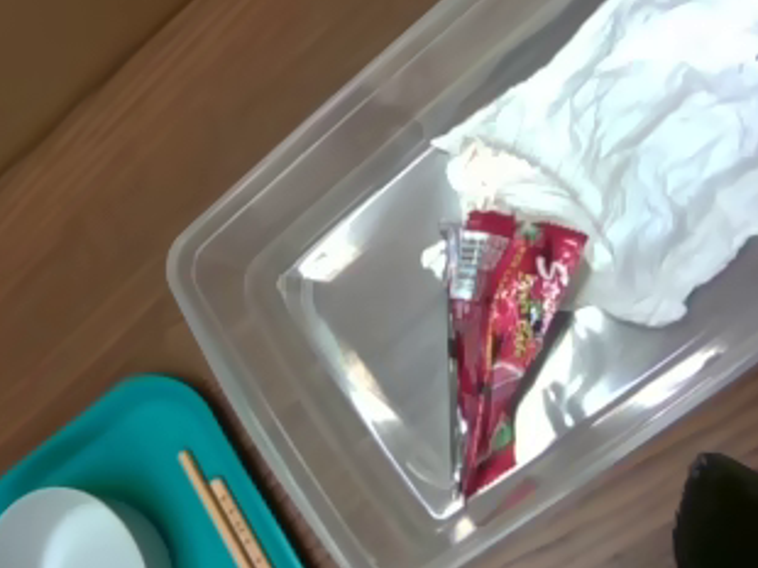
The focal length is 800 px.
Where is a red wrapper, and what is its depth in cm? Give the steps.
Location: (514, 258)
Endpoints: (452, 445), (523, 223)
Span in pixels = √((523 - 452)² + (445 - 223)²) = 233 px
Actual span ≈ 11.0 cm
Distance from the camera = focal length × actual span / span in pixels = 800 × 11.0 / 233 = 37.8 cm
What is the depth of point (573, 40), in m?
0.41
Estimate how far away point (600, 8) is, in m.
0.41
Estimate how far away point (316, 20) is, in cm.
49.3
